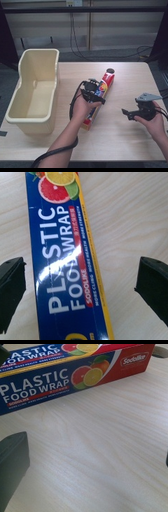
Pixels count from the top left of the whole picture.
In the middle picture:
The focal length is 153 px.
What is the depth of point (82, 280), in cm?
11.6
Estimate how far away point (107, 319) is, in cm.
11.1
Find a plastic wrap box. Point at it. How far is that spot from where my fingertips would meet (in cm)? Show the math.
Where the fingertips would meet: at (79, 266), depth ≈ 11.4 cm
Plastic wrap box: at (65, 277), depth ≈ 11.5 cm
Forward = object depth − fingertip depth = 11.5 − 11.4 = 0.1 cm
Right of the fingertips ≈ -1.0 cm
Down from the fingertips ≈ 0.9 cm
Straight-line distance = √(forward² + right² + down²) = √(0.1² + (-1.0)² + 0.9²) = 1.3 cm
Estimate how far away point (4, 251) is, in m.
0.17
